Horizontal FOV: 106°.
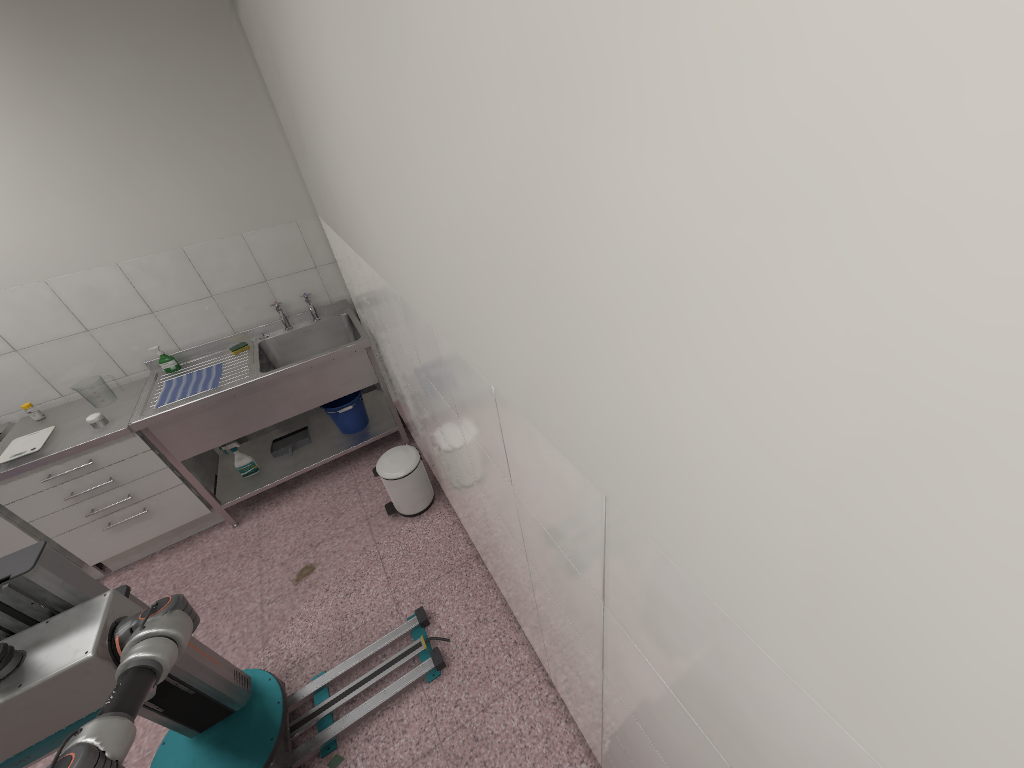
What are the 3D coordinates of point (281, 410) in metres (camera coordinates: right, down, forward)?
(-1.323, 0.152, 2.230)

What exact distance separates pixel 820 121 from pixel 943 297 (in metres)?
0.087

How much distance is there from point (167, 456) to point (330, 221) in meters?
1.508

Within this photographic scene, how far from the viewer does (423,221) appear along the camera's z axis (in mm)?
677

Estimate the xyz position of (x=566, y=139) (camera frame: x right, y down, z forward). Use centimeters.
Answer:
(4.2, -18.8, 29.9)

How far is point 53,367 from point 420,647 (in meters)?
2.472

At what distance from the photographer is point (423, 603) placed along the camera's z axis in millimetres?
1899

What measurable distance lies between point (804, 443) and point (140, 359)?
3.142m

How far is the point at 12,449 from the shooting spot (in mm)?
1863

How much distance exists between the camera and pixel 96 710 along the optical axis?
91.8cm

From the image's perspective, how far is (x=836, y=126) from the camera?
0.528ft

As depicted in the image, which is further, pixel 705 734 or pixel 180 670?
pixel 180 670

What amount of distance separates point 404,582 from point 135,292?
2164 millimetres

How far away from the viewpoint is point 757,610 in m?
0.323

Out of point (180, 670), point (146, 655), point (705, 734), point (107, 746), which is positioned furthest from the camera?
point (180, 670)

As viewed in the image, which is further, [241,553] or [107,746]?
[241,553]

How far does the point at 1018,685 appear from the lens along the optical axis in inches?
7.22

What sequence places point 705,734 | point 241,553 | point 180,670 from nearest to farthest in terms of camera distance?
point 705,734
point 180,670
point 241,553

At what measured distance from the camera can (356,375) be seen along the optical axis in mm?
2363

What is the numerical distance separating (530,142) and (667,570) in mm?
451

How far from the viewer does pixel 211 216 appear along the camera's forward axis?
7.093 feet

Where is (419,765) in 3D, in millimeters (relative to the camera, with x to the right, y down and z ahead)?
(-340, 1401, 1427)

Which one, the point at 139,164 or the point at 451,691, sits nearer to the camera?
the point at 451,691
